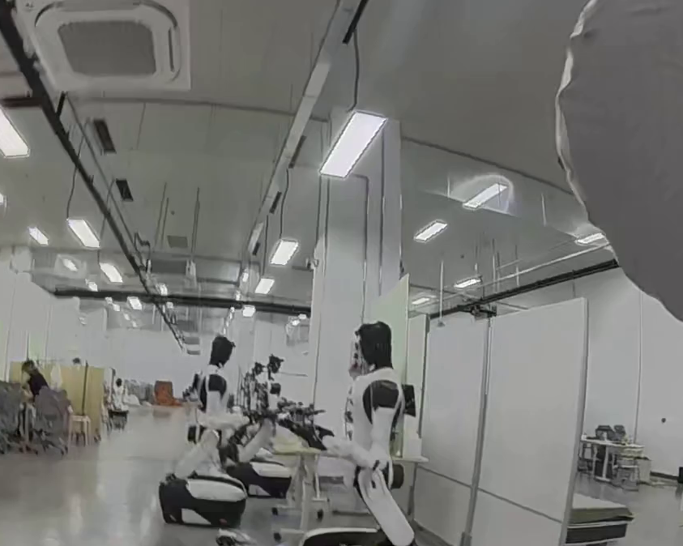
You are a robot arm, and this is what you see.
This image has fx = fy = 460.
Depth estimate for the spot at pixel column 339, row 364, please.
6.01 m
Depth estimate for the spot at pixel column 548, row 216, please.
8.44 m
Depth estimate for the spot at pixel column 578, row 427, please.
2.25 m
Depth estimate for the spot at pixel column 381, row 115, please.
3.83 m
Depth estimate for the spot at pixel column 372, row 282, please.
6.39 m
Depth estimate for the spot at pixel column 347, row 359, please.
6.04 m
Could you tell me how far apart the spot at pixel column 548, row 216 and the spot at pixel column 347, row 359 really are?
5.11 m
